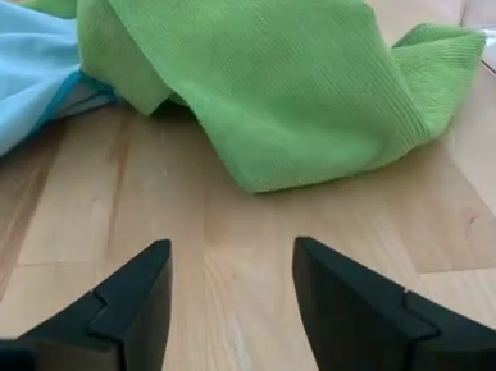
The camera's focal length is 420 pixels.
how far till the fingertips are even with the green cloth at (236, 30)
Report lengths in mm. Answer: About 128 mm
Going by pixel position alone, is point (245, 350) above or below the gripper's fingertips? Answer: Below
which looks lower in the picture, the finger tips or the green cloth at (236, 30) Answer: The finger tips
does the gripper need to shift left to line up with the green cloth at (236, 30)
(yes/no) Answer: No
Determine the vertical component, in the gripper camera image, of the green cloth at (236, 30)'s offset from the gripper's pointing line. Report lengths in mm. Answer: Up: 55 mm
